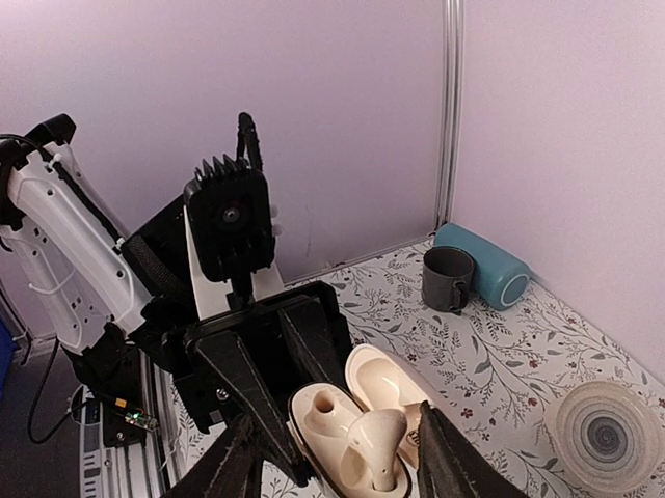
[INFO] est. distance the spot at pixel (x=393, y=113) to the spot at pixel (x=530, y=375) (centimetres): 55.6
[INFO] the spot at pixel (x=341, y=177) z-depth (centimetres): 71.6
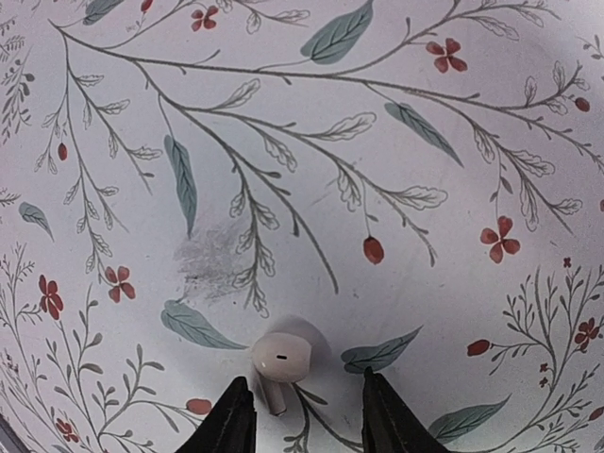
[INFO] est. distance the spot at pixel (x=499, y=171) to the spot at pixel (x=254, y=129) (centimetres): 7.9
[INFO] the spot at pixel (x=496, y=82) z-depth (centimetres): 8.7
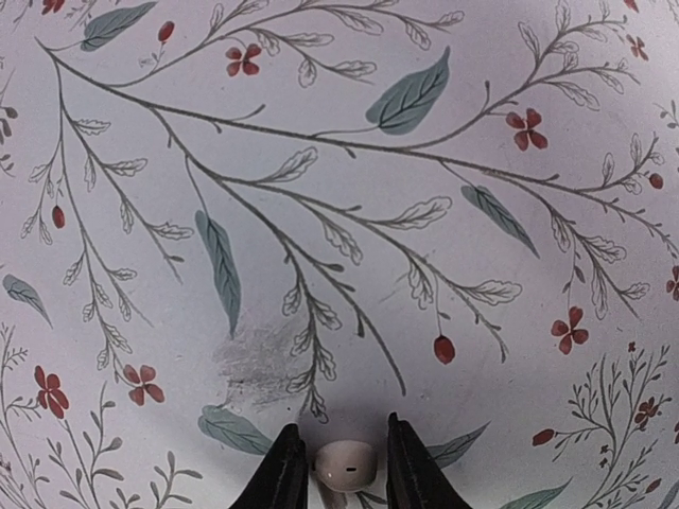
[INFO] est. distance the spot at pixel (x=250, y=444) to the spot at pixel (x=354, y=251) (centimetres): 6.5
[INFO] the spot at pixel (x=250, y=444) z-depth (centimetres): 9.5
